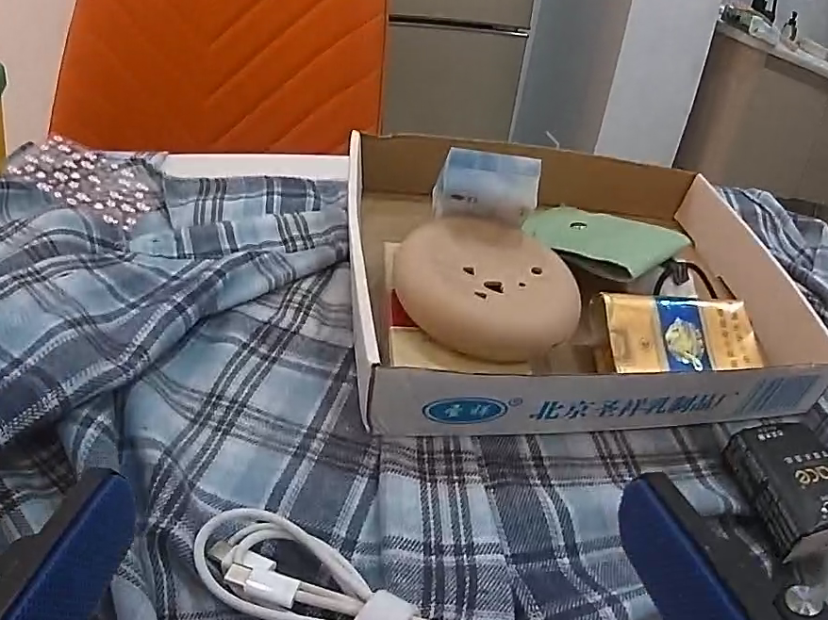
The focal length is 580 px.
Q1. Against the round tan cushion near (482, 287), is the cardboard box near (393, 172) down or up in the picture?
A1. Up

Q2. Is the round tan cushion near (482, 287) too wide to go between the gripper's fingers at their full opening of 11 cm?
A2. No

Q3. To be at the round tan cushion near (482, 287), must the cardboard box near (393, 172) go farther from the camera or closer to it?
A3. Closer

